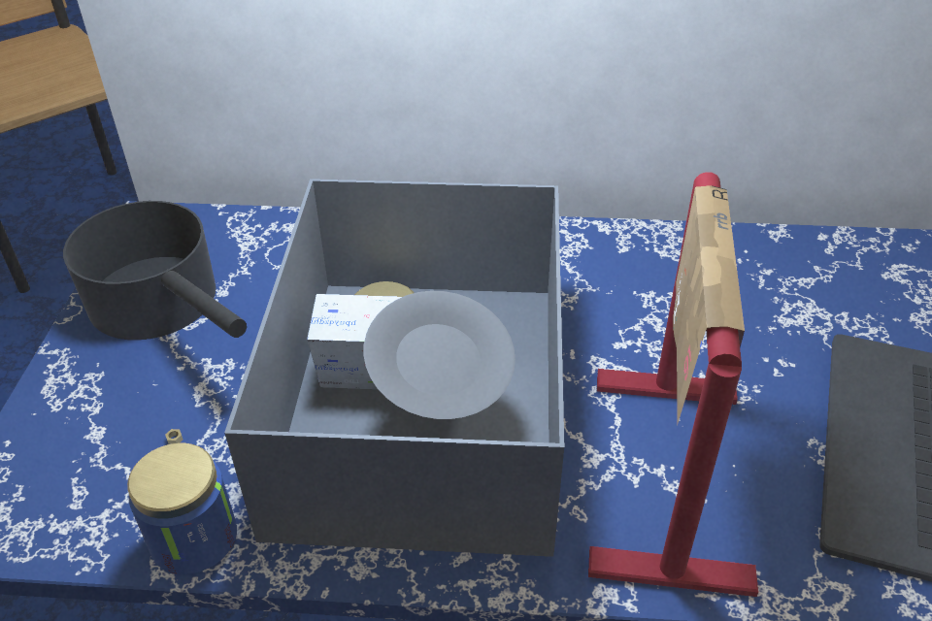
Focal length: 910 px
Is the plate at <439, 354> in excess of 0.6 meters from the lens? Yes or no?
Yes.
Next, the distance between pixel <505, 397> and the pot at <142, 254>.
0.555 meters.
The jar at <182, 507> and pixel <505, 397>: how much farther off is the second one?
0.232 meters.
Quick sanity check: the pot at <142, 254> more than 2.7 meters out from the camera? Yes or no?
No.
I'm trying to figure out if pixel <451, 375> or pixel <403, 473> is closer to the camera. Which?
Pixel <403, 473>.
